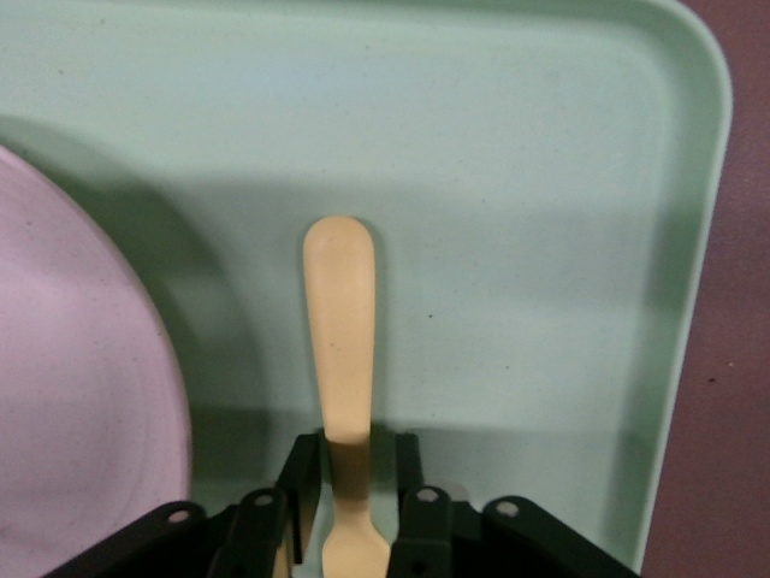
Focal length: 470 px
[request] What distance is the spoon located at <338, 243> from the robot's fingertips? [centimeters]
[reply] 7.9
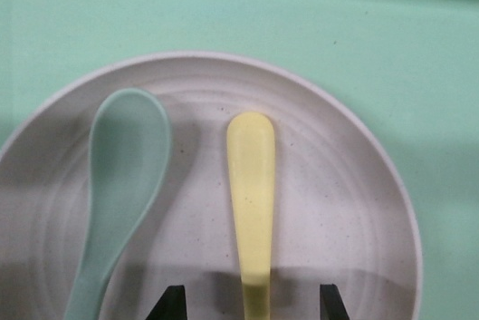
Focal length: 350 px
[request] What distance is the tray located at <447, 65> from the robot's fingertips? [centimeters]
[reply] 14.6
